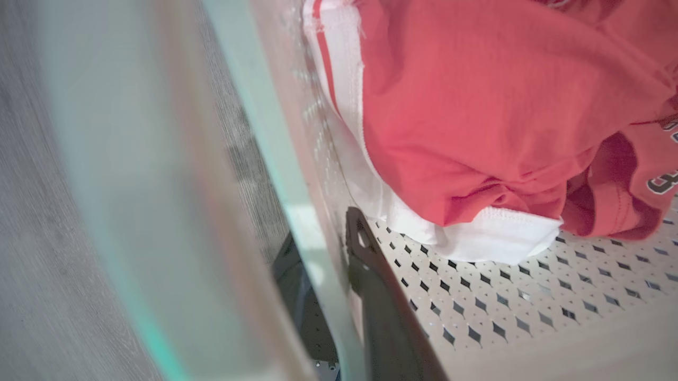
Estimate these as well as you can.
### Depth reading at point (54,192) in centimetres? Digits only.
35.2

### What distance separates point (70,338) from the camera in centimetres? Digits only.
38.4

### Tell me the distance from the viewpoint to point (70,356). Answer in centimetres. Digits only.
39.0

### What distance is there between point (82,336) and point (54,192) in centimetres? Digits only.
23.1

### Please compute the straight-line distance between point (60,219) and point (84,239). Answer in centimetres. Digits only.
4.4

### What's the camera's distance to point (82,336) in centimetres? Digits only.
38.4

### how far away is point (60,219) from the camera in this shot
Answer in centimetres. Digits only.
36.1

